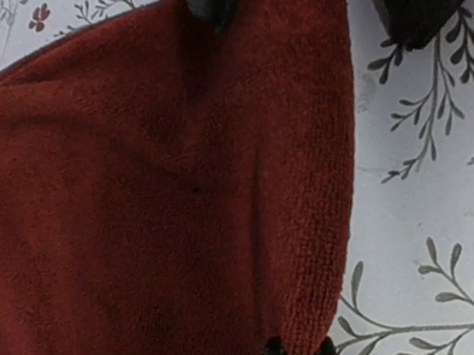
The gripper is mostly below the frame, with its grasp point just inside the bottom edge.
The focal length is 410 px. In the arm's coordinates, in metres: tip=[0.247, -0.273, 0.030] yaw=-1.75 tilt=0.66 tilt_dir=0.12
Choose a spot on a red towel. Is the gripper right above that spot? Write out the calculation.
Red towel: at (135, 199)
Where the gripper would land: (320, 326)
Offset right in the image ≈ -0.059 m
Offset up in the image ≈ 0.039 m
Image right, in the arm's axes = (cos(yaw), sin(yaw)) = (cos(-1.75), sin(-1.75)) = (-0.178, -0.984)
Image up, in the arm's axes = (-sin(yaw), cos(yaw)) = (0.984, -0.178)
Move = offset right × image right + offset up × image up = -0.059 × (-0.178, -0.984) + 0.039 × (0.984, -0.178) = (0.049, 0.051) m
New position = tip + move = (0.247, -0.273) + (0.049, 0.051) = (0.296, -0.222) m
Length of the move = √(0.049² + 0.051²) = 0.071 m
Lined up (within 0.02 m)? 0.071 ≥ 0.02, so no
